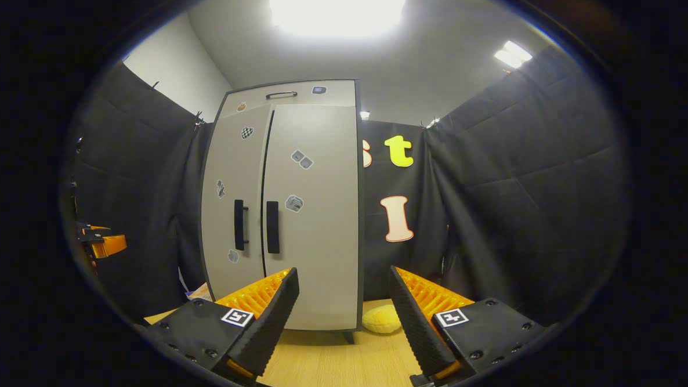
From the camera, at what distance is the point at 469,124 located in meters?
0.84

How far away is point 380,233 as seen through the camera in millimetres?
1023

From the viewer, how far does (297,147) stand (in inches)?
19.00

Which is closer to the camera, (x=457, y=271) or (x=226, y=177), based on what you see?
(x=226, y=177)

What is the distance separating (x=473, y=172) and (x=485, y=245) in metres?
0.44

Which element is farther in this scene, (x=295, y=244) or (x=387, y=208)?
(x=387, y=208)

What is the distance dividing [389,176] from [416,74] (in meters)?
1.63

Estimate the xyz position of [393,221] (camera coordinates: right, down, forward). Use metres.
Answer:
(0.289, 0.185, 1.043)

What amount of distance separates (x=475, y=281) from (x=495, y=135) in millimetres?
846

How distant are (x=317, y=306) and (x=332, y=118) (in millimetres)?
609

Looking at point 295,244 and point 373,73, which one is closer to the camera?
point 295,244

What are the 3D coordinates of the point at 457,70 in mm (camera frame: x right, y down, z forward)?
(1318, -1623, 1382)

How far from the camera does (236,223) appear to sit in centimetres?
44.2

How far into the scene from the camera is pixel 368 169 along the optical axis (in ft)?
3.74

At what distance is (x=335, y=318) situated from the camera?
0.41 m

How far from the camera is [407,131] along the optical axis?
127.3 cm

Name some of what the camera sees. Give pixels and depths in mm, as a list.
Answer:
- fluffy yellow cushion (381, 319): 507 mm

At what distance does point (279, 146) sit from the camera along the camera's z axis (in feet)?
1.59
